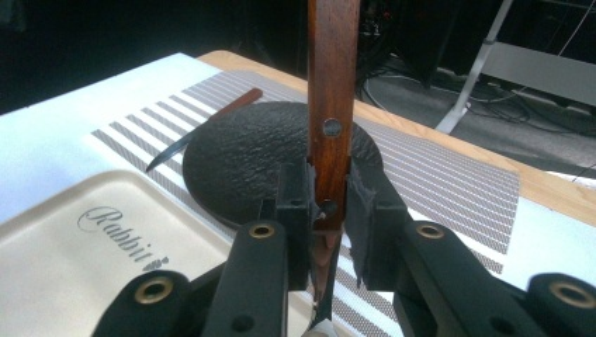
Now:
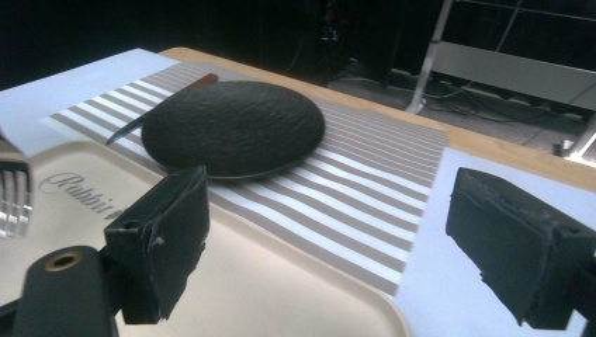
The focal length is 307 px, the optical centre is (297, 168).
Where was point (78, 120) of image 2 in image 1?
[118, 139]
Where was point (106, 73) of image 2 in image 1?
[147, 82]
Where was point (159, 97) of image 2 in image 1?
[201, 114]
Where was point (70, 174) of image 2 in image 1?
[109, 209]
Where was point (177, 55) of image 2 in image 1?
[219, 60]
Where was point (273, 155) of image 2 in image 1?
hidden
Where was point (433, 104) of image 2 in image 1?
[478, 108]
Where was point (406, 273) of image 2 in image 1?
out of view
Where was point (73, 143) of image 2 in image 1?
[113, 172]
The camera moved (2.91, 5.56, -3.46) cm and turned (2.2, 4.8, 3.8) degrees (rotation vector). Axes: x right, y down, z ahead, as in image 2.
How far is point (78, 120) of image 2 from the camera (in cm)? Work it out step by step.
Same point in image 1: (118, 139)
Lens distortion: small
Corrected for the turn = (118, 139) rotated by (-2.2, -4.8, -3.8) degrees = (81, 163)
Shift in y = 163 - 120 = 43 px
Pixels from centre = 163 - 168 = -5 px
Depth = (focal length * move down - pixels from centre * move ahead) / shift = (307 * 5.56 - (-5) * (-3.46)) / 43 = (1706.92 - 17.3) / 43 = 1689.62 / 43 = 39.3 cm
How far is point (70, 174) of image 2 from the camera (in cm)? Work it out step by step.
Same point in image 1: (109, 209)
Lens distortion: small
Corrected for the turn = (109, 209) rotated by (-2.2, -4.8, -3.8) degrees = (74, 238)
Shift in y = 238 - 174 = 64 px
Pixels from centre = 238 - 168 = 70 px
Depth = (focal length * move down - pixels from centre * move ahead) / shift = (307 * 5.56 - 70 * (-3.46)) / 64 = (1706.92 - (-242.2)) / 64 = 1949.12 / 64 = 30.5 cm
